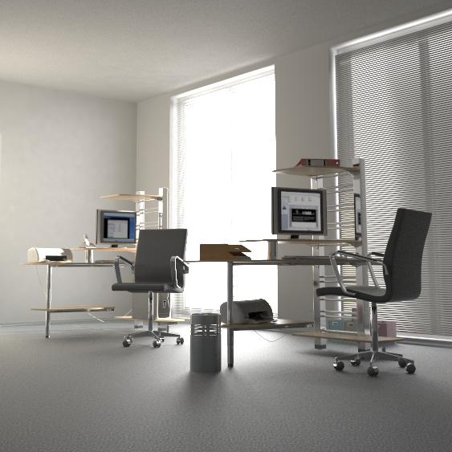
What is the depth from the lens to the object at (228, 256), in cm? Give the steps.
Opposite edges: (199, 257), (249, 256)
True span parallel to the image plane ≈ 35.9 cm
Span in the image = √((249 − 199)² + (257 − 256)²) = 50 px
Focal length ≈ 710 px
Depth = focal length × true span / span in the image = 710 × 35.9 / 50 = 509.8 cm
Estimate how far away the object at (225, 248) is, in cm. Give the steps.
Opposite edges: (199, 250), (250, 249)
True span parallel to the image plane ≈ 36.7 cm
Span in the image = √((250 − 199)² + (250 − 249)²) = 51 px
Depth = focal length × true span / span in the image = 710 × 36.7 / 51 = 510.9 cm
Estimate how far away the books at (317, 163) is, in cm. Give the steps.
Opposite edges: (296, 163), (340, 163)
True span parallel to the image plane ≈ 35.6 cm
Span in the image = 340 − 296 = 44 px
Depth = focal length × true span / span in the image = 710 × 35.6 / 44 = 574.5 cm
